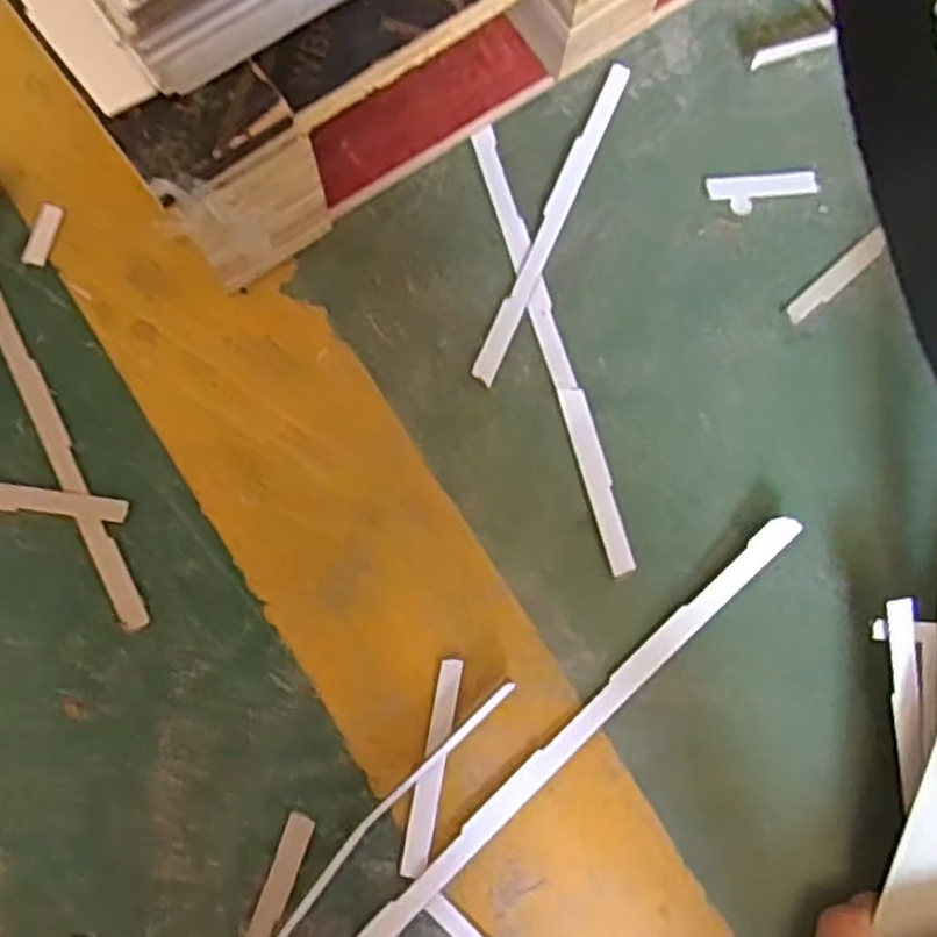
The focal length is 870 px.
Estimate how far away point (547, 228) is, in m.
0.45
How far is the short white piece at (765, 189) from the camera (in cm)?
46.3
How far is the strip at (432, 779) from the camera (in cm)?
40.4
